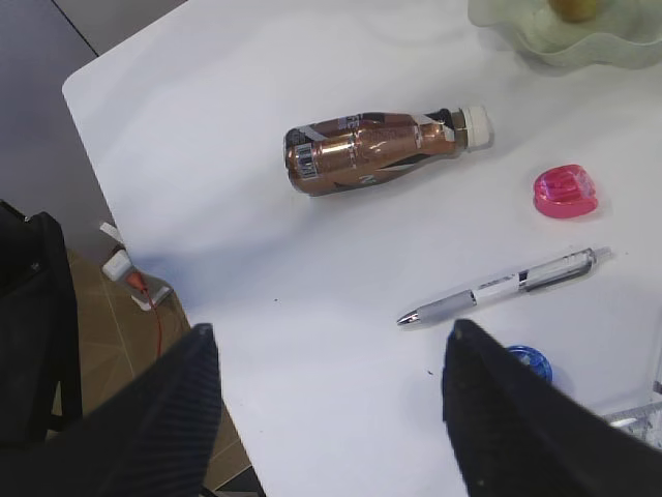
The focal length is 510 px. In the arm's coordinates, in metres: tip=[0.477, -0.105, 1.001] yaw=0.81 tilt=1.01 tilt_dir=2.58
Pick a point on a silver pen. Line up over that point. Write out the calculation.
Silver pen: at (575, 264)
Where the gripper would land: (435, 460)
Gap right in the picture: about 0.107 m
Gap up in the picture: about 0.114 m
Picture right, in the arm's axes = (cos(yaw), sin(yaw)) = (cos(0.81), sin(0.81)) = (0.689, 0.724)
Picture up, in the arm's axes = (-sin(yaw), cos(yaw)) = (-0.724, 0.689)
Move = gap right * picture right + gap up * picture up = 0.107 * (0.689, 0.724) + 0.114 * (-0.724, 0.689) = (-0.009, 0.156) m
Target = tip + move = (0.477, -0.105) + (-0.009, 0.156) = (0.468, 0.051) m
Distance to move = sqrt((-0.009)^2 + 0.156^2) = 0.156 m
Lined up before moving (within 0.02 m)? 0.156 >= 0.02, so no
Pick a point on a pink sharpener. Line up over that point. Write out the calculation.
Pink sharpener: at (564, 191)
Where the gripper would land: (435, 460)
Gap right in the picture: about 0.113 m
Gap up in the picture: about 0.171 m
Picture right, in the arm's axes = (cos(yaw), sin(yaw)) = (cos(0.81), sin(0.81)) = (0.689, 0.724)
Picture up, in the arm's axes = (-sin(yaw), cos(yaw)) = (-0.724, 0.689)
Move = gap right * picture right + gap up * picture up = 0.113 * (0.689, 0.724) + 0.171 * (-0.724, 0.689) = (-0.046, 0.200) m
Target = tip + move = (0.477, -0.105) + (-0.046, 0.200) = (0.431, 0.095) m
Distance to move = sqrt((-0.046)^2 + 0.200^2) = 0.205 m
Lined up before moving (within 0.02 m)? 0.205 >= 0.02, so no
